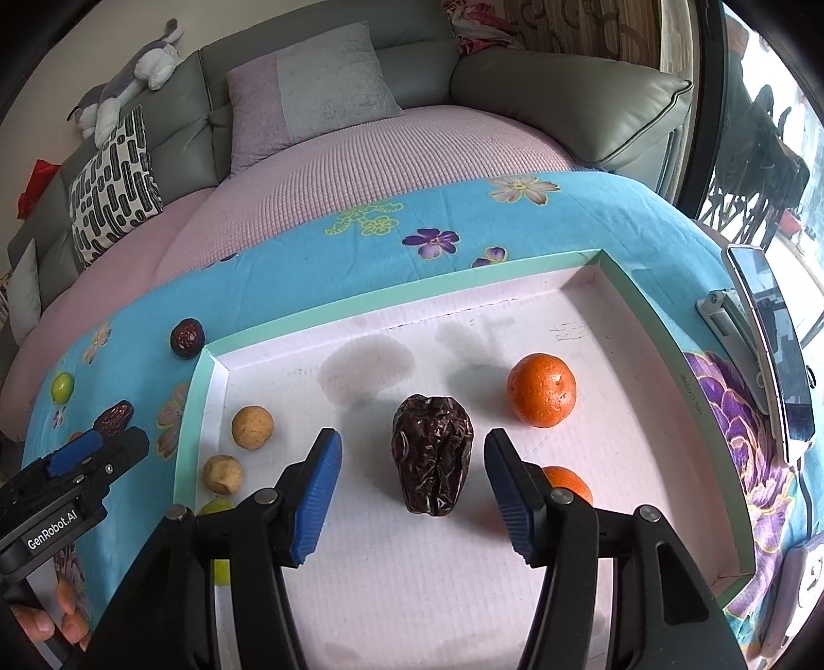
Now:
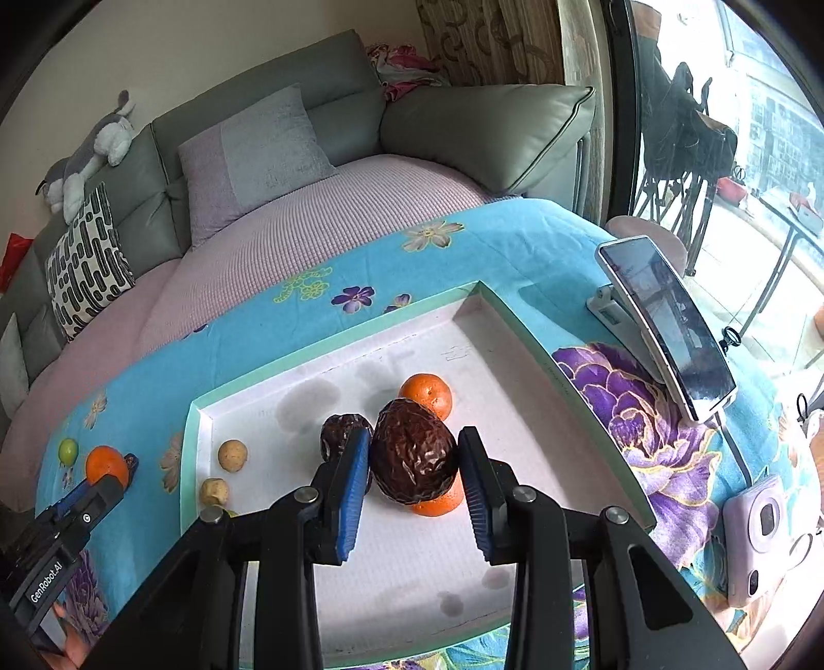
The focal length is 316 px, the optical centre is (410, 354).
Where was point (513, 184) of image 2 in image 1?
[607, 157]
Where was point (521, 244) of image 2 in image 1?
[626, 221]
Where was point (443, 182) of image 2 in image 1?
[527, 140]
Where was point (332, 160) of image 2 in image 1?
[399, 101]
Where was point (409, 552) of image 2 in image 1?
[494, 592]
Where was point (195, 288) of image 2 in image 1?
[228, 214]
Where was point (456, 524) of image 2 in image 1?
hidden
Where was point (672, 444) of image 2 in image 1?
[765, 482]
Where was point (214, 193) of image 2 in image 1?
[262, 119]
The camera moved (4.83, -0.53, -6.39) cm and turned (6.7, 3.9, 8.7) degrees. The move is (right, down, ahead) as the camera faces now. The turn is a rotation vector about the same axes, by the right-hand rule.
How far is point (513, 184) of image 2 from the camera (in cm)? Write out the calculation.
In image 1: (607, 157)
Lens distortion: too large to triangulate
Depth by eye ~ 44.0 cm
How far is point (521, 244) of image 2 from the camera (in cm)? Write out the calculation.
In image 1: (626, 221)
Lens distortion: too large to triangulate
Depth by eye ~ 33.0 cm
